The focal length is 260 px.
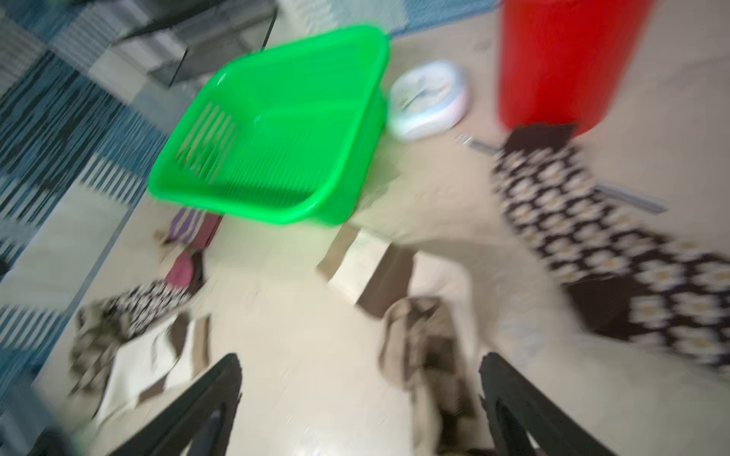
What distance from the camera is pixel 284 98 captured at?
0.473m

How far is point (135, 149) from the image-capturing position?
0.661 metres

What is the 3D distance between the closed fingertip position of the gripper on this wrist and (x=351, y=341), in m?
0.191

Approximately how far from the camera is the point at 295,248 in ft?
1.172

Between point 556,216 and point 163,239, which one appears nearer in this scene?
point 556,216

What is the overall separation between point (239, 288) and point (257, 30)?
47.3 cm

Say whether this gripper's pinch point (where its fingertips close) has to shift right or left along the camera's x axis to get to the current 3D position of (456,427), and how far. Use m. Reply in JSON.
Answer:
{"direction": "right", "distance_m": 0.071}

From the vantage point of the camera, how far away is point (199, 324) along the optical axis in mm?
376

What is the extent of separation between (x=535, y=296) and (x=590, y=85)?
177 mm

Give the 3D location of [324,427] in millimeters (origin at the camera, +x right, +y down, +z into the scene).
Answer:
(-36, 184, 252)

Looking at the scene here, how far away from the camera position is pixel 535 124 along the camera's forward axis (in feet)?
0.857

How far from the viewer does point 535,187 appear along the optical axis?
0.837 feet

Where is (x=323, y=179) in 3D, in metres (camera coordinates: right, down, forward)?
(-0.056, -0.065, 0.387)

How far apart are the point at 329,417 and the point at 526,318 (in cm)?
20.4

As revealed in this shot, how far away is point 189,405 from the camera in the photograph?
0.230ft

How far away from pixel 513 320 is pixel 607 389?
0.069m

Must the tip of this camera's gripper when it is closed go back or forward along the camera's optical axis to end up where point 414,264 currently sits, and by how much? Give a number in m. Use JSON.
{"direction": "forward", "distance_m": 0.148}

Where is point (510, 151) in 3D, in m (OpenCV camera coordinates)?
(0.157, -0.072, 0.269)

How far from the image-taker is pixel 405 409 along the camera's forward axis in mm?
232

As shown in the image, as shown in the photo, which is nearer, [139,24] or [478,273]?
[478,273]

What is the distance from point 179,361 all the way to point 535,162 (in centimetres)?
50.5

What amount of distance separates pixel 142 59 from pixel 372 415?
83.3cm

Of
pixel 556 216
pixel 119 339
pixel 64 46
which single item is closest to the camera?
pixel 556 216

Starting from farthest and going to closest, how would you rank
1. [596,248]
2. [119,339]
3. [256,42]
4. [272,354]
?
1. [256,42]
2. [119,339]
3. [272,354]
4. [596,248]

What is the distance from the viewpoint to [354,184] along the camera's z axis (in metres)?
0.314

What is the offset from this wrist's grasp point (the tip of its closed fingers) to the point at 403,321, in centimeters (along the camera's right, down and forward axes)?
(4.0, 3.3, 14.5)

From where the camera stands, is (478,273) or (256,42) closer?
(478,273)
